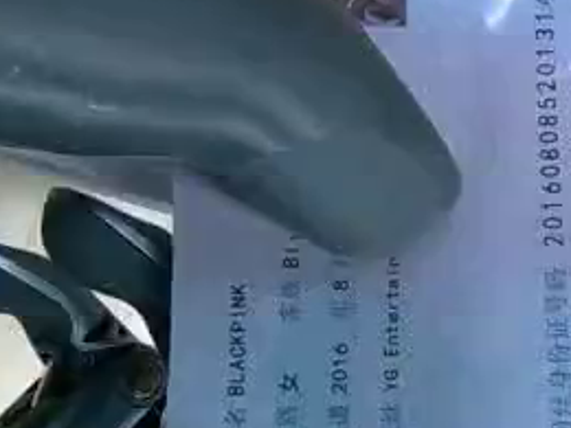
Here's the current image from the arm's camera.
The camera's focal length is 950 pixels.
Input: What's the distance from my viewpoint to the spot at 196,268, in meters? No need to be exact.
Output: Somewhere near 0.13 meters.
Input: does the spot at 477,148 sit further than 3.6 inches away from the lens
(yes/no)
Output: Yes
